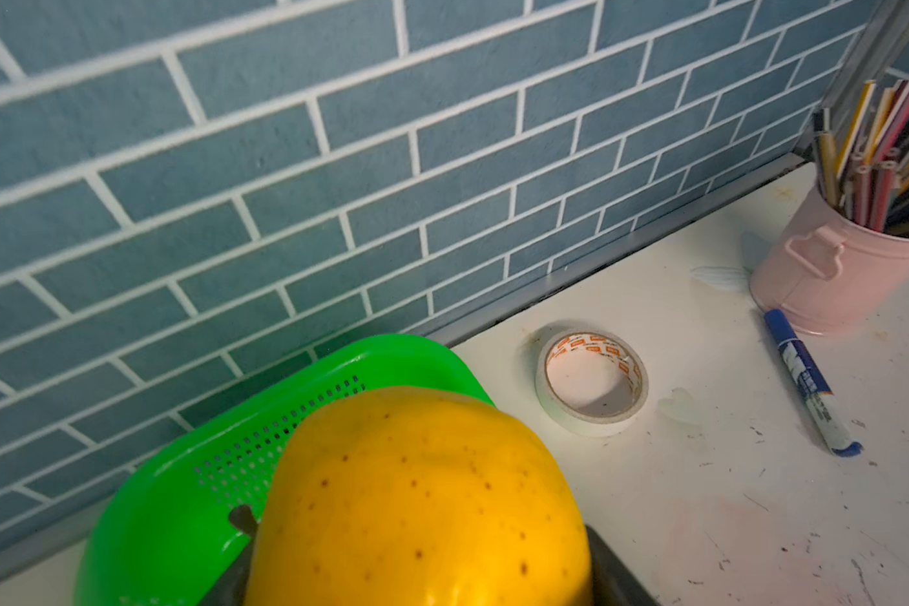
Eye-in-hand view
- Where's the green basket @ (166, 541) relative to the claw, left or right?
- left
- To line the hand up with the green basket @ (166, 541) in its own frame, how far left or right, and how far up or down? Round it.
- left: 17 cm, then down: 19 cm
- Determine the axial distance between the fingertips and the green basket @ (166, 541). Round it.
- ~14 cm
